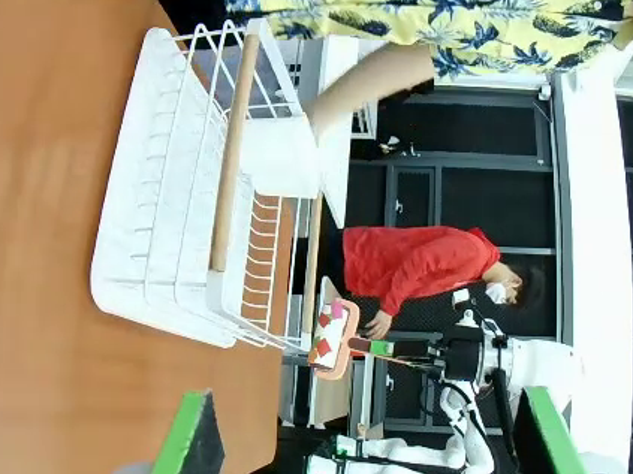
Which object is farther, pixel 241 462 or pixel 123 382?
pixel 241 462

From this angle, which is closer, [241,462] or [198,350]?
[198,350]

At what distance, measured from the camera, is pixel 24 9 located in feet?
1.156

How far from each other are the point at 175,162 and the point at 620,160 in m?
3.320

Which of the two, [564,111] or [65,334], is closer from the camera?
[65,334]

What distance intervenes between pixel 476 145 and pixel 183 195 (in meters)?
3.204

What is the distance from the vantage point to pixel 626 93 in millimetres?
3324

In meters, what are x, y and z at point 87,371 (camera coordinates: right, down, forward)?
(-0.215, 0.123, 0.465)

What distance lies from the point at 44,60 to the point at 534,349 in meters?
0.796

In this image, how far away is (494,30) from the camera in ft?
2.194

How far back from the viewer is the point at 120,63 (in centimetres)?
50.6

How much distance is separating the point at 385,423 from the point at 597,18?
278.7cm

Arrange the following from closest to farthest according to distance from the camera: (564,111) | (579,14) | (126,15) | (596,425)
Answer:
(126,15)
(579,14)
(596,425)
(564,111)

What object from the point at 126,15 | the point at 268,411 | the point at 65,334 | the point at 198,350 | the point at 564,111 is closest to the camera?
the point at 65,334

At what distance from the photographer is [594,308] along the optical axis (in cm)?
293.3

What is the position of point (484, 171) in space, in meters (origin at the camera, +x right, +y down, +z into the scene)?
(1.119, -0.448, 3.507)

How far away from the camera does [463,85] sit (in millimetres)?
3660

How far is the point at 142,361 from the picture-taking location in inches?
22.66

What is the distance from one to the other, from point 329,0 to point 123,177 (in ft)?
1.134

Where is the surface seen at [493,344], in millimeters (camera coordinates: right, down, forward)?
(284, 174, 834)

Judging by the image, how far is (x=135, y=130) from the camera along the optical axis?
550mm

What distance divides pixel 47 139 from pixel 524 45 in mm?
614

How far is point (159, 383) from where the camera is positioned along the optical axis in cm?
61.5
